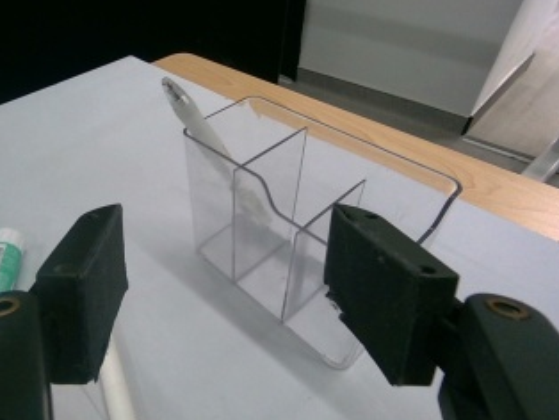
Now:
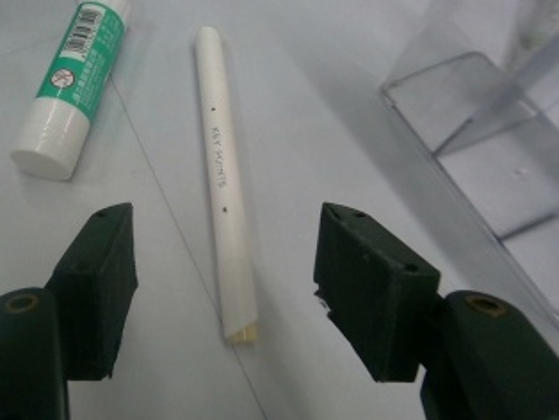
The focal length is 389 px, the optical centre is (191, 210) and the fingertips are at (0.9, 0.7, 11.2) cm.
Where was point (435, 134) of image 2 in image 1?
[232, 269]
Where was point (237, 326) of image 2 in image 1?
out of view
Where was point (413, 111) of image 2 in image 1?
[216, 258]
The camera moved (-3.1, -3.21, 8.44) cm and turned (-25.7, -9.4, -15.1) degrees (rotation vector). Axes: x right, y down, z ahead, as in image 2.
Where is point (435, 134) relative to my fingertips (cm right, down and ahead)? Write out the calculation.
Match in image 1: (232, 269)
Lens distortion: small
Corrected for the turn = (232, 269) rotated by (25.7, 9.4, 15.1) degrees = (307, 110)
Parallax in x = 307 − 435 = -128 px
Pixels from centre = 307 − 191 = 116 px
Depth = (focal length × move right − pixels from centre × move ahead) / parallax = (389 × (-3.1) − 116 × 8.44) / (-128) = (-1205.9 − 979.04) / (-128) = -2184.94 / (-128) = 17.1 cm
Right of the camera = (x − centre x) × depth / focal length = (435 − 191) × 17.1 / 389 = 10.7 cm
Down from the camera = (y − centre y) × depth / focal length = (134 − 210) × 17.1 / 389 = -3.3 cm
From the fingertips = (right, down, depth) − fingertips = (10.7, -3.3, 17.1) − (0.9, 0.7, 11.2) = (9.8, -4.0, 5.9) cm
Between the fingers? no
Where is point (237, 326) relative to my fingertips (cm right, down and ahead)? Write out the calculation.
Match in image 1: out of view, so can't triangulate
Estimated depth ≈ 13.3 cm
Right of the camera = (x − centre x) × depth / focal length = (237 − 191) × 13.3 / 389 = 1.6 cm
Down from the camera = (y − centre y) × depth / focal length = (326 − 210) × 13.3 / 389 = 4.0 cm
From the fingertips = (right, down, depth) − fingertips = (1.6, 4.0, 13.3) − (0.9, 0.7, 11.2) = (0.7, 3.3, 2.1) cm
Between the fingers? no
